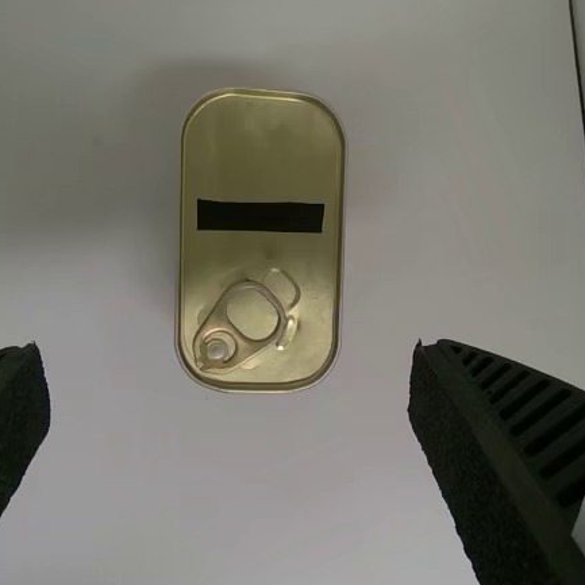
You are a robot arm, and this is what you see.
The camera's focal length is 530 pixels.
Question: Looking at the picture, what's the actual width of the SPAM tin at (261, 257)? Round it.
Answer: Around 5 centimetres

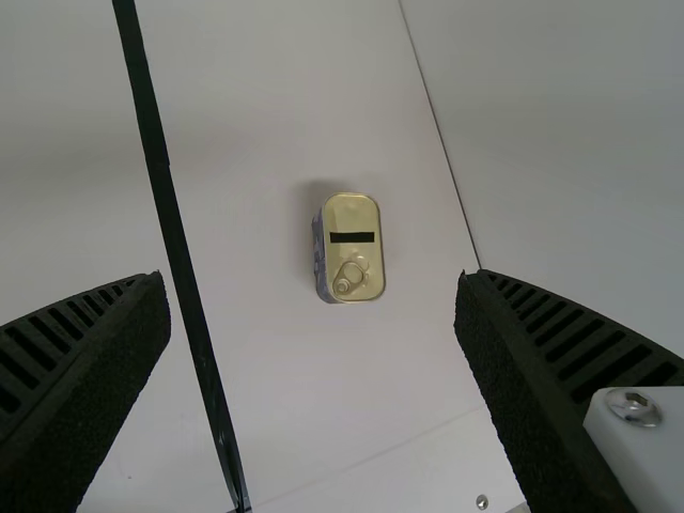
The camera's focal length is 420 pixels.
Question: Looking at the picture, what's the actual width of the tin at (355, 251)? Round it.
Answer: Around 6 centimetres

